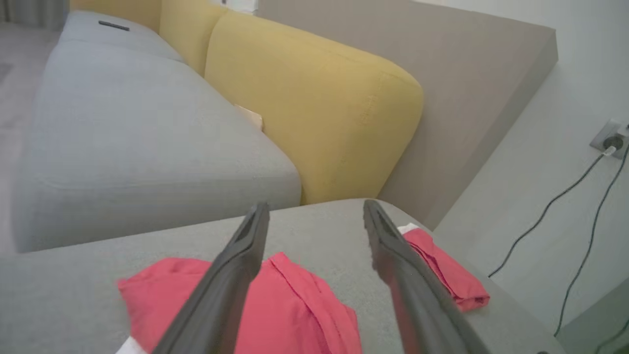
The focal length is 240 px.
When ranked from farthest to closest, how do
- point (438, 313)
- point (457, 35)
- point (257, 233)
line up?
point (457, 35)
point (257, 233)
point (438, 313)

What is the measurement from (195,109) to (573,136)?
1161mm

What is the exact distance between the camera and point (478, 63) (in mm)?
654

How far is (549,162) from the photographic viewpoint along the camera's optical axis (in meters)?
0.757

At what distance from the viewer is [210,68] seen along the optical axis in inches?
49.31

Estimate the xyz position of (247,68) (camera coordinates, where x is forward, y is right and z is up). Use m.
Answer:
(0.962, -0.270, 0.485)

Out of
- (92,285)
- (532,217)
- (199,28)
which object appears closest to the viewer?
(92,285)

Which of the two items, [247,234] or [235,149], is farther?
[235,149]

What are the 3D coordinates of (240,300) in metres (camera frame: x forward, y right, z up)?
(0.069, -0.021, -0.033)

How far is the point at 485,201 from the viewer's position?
2.942 feet

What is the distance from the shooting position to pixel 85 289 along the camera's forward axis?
209 millimetres

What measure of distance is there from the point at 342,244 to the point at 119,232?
0.377 metres

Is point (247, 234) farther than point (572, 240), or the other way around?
point (572, 240)

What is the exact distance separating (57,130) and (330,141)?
57.6 centimetres

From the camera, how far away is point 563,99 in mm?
719

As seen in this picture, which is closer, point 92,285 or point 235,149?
point 92,285

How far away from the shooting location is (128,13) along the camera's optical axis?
6.175ft

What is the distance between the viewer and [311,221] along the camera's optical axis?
432 millimetres

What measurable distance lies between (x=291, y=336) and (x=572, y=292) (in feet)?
3.395

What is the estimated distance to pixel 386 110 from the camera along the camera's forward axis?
61.8 cm

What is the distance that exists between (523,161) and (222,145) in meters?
0.974

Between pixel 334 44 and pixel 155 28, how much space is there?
2130mm

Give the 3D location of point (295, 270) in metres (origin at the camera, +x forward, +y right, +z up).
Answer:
(0.250, -0.020, -0.086)
